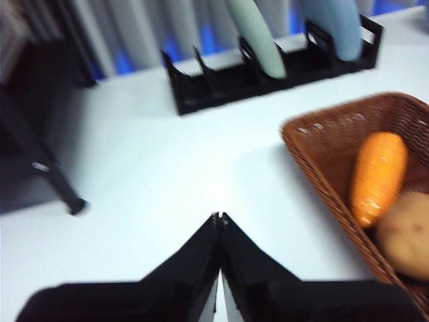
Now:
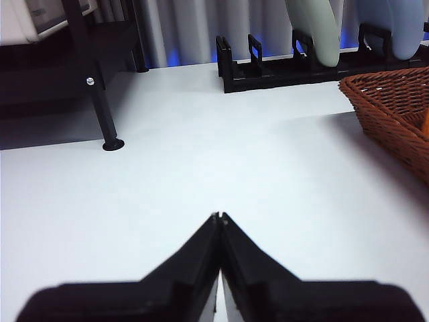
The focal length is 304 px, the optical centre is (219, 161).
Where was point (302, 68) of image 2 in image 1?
[250, 80]
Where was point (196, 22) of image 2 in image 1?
[139, 27]
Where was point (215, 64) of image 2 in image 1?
[165, 71]
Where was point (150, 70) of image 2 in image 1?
[99, 82]
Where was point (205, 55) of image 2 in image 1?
[154, 58]
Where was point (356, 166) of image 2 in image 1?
[299, 211]
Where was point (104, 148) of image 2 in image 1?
[68, 213]
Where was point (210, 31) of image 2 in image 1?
[155, 33]
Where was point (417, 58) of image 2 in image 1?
[359, 57]
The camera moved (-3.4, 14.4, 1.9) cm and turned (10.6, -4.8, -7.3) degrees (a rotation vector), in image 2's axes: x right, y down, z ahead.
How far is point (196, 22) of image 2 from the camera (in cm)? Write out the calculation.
Same point in image 1: (139, 27)
Lens distortion: small
With the camera's turn undone = (139, 27) rotated by (-10.6, 4.8, 7.3) degrees = (183, 85)
Disparity in y = 85 - 22 = 63 px
Pixels from centre = 85 - 161 = -76 px
Depth = (focal length · move down - pixels from centre · move ahead) / disparity = (304 · 14.4 - (-76) · 1.9) / 63 = (4377.6 - (-144.4)) / 63 = 4522 / 63 = 71.8 cm
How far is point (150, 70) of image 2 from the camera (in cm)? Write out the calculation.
Same point in image 1: (99, 82)
Lens distortion: small
With the camera's turn undone = (99, 82) rotated by (-10.6, 4.8, 7.3) degrees = (138, 129)
Disparity in y = 129 - 70 = 59 px
Pixels from centre = 129 - 161 = -32 px
Depth = (focal length · move down - pixels from centre · move ahead) / disparity = (304 · 14.4 - (-32) · 1.9) / 59 = (4377.6 - (-60.8)) / 59 = 4438.4 / 59 = 75.2 cm
